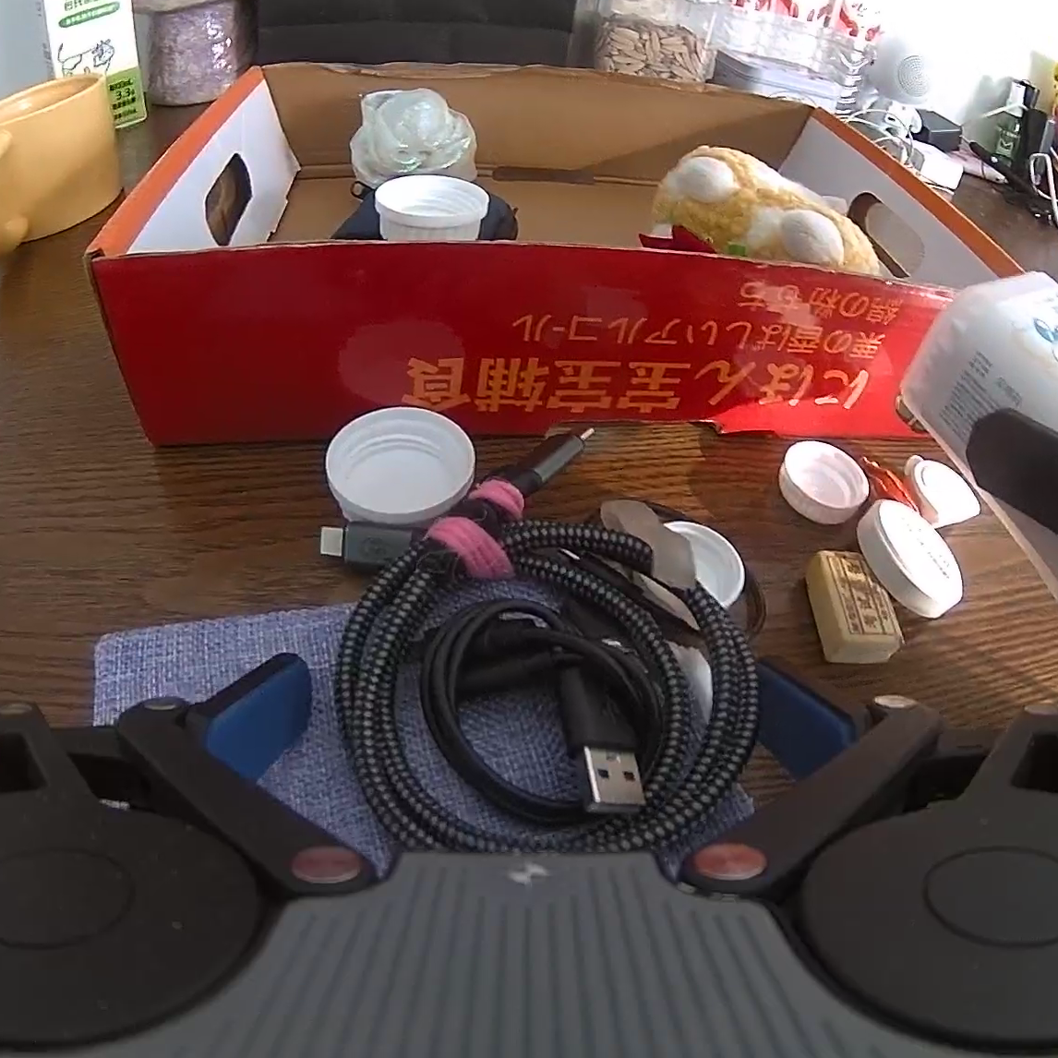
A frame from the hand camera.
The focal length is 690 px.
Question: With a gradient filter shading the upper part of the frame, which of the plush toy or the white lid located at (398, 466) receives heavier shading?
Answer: the plush toy

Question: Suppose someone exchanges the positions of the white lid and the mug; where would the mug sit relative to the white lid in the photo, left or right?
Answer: right

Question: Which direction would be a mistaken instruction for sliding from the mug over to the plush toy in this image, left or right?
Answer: left

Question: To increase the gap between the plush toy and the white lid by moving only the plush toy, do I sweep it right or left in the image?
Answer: right

